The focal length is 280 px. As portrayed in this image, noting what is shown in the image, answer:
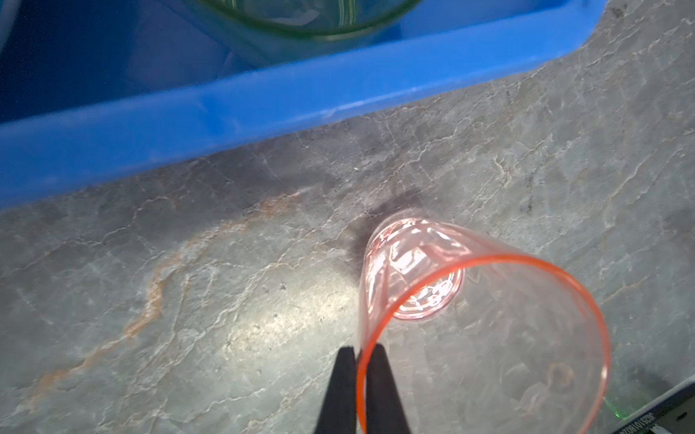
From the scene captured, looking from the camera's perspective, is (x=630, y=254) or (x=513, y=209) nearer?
(x=513, y=209)

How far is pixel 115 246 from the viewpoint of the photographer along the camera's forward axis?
145 mm

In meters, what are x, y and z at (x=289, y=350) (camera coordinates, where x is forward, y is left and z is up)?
(0.179, 0.036, -0.078)

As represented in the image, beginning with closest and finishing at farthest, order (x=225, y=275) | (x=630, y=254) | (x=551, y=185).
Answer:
(x=225, y=275) → (x=551, y=185) → (x=630, y=254)

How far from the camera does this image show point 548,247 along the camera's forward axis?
0.699 feet

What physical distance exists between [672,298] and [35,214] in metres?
0.49

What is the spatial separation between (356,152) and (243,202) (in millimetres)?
70

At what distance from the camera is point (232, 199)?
153 mm

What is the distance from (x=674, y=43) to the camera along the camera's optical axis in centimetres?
20.4

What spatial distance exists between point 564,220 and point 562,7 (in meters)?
0.19

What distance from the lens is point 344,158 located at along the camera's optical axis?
0.534 feet

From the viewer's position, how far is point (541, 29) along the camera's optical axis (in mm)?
68

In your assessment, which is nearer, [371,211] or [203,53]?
[203,53]

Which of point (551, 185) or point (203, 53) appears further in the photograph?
point (551, 185)

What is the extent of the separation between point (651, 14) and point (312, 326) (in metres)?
0.32

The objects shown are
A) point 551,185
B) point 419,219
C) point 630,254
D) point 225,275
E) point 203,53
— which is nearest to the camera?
point 203,53

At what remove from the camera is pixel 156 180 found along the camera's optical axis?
143mm

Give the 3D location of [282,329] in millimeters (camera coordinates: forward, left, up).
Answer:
(175, 40, -64)

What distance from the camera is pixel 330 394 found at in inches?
2.90

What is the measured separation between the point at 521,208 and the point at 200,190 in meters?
0.21

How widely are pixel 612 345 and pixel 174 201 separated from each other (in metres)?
0.37

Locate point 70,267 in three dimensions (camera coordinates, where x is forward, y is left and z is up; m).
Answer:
(0.143, 0.137, -0.023)

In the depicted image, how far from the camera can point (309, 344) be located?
182 millimetres
